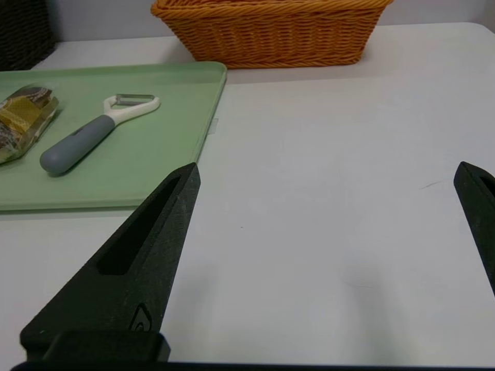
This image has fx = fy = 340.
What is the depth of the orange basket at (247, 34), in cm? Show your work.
Real size ≈ 23.7 cm
Edges: (175, 34), (370, 34)
Size in the image = 370 - 175 = 195 px
Depth = focal length × real size / size in the image = 340 × 23.7 / 195 = 41.3 cm
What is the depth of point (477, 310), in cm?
19.1
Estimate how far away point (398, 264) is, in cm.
21.6
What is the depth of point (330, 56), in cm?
43.5
